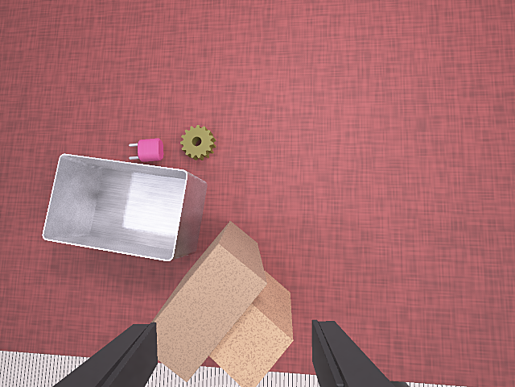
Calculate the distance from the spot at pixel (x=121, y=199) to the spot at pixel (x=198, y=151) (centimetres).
~13.5cm

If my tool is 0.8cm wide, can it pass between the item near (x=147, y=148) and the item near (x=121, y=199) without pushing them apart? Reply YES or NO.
YES

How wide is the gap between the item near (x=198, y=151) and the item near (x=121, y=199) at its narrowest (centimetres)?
~2.8cm

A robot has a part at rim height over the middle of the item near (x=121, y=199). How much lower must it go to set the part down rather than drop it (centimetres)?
~8.2cm

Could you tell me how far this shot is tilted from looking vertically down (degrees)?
~9 deg

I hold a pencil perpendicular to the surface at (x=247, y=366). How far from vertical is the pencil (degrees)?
~0 deg

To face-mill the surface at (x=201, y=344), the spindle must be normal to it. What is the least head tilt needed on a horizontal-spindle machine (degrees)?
~80 deg

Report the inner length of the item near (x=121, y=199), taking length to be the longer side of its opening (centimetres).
~15.8cm

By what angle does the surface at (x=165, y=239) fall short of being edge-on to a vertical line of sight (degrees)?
~90 deg

